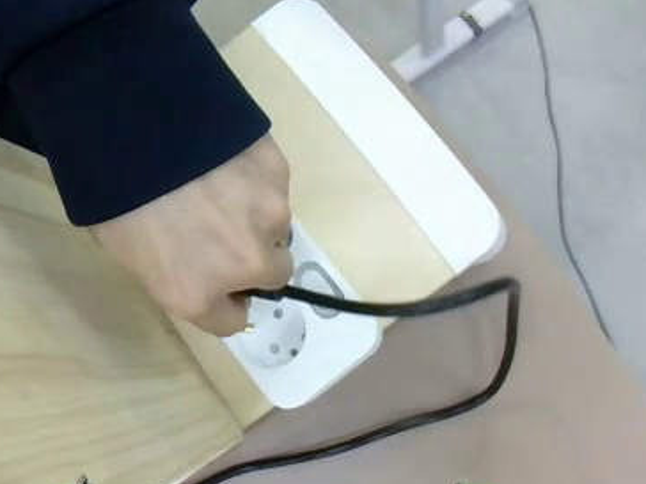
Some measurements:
Determine whether the spot at pixel <641, 259> is positioned at a distance of less than 20 in from the camera.
A: No
B: Yes
A: No
What's the z-distance of the spot at pixel <320, 144> from the camera?
A: 15 in
B: 8 in
A: 15 in
Range to the spot at pixel <135, 403>?
A: 33 in
B: 10 in
C: 15 in
D: 23 in
B: 10 in
Quick one: depth of the spot at pixel <572, 275>?
A: 50 in
B: 23 in
A: 50 in
Give me the direct distance from the spot at pixel <377, 250> to the spot at pixel <135, 403>.
A: 6 in
B: 3 in
C: 4 in
D: 2 in
A: 6 in
Compute the depth of the spot at pixel <377, 250> in camera coordinates.
A: 100 in
B: 27 in
C: 52 in
D: 14 in
D: 14 in
